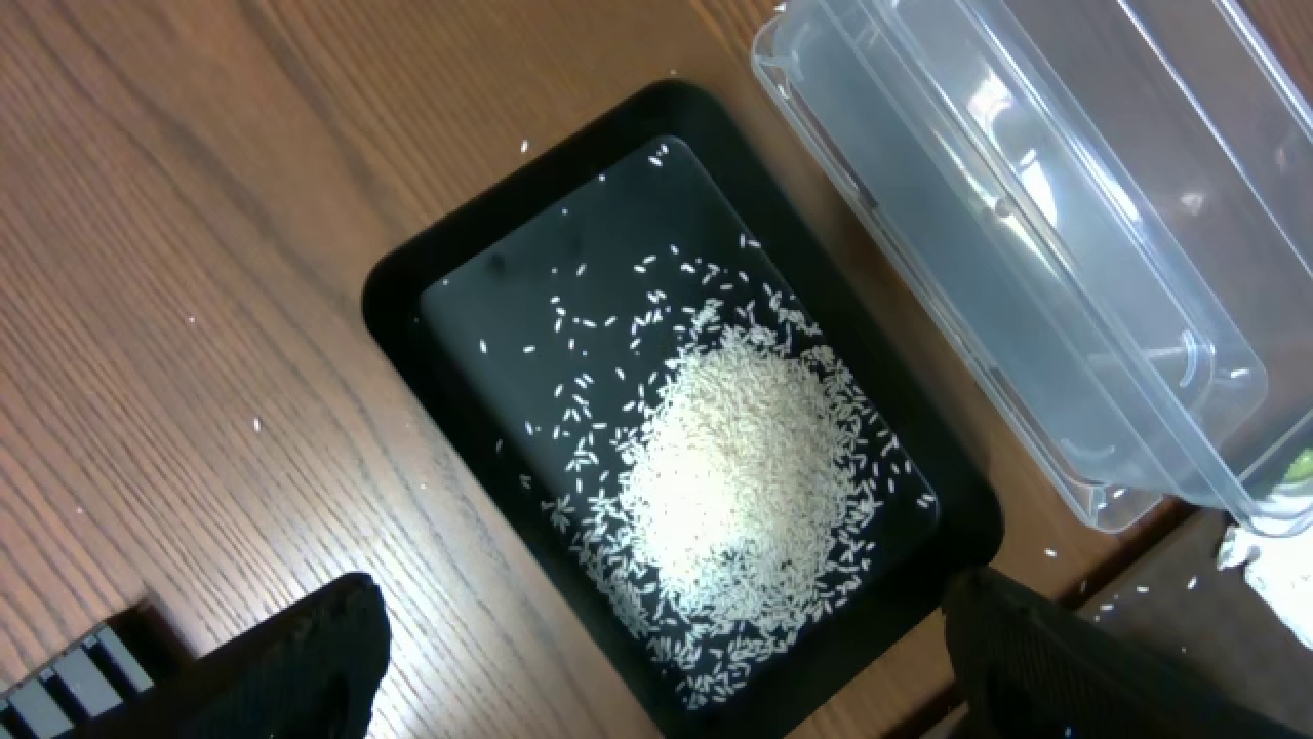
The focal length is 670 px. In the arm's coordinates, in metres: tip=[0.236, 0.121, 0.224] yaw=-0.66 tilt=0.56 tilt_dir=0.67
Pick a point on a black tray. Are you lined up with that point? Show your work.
Black tray: at (559, 218)
Going straight down, the gripper lands at: (589, 480)
Offset right in the image ≈ -0.017 m
Offset up in the image ≈ 0.128 m
Image right, in the arm's axes = (cos(yaw), sin(yaw)) = (cos(-0.66), sin(-0.66)) = (0.790, -0.613)
Image up, in the arm's axes = (-sin(yaw), cos(yaw)) = (0.613, 0.790)
Move = offset right · image right + offset up · image up = -0.017 · (0.790, -0.613) + 0.128 · (0.613, 0.790) = (0.065, 0.112) m
Target = tip + move = (0.236, 0.121) + (0.065, 0.112) = (0.301, 0.233) m
Distance to move = √(0.065² + 0.112²) = 0.129 m
Lined up (within 0.02 m)? 0.129 ≥ 0.02, so no
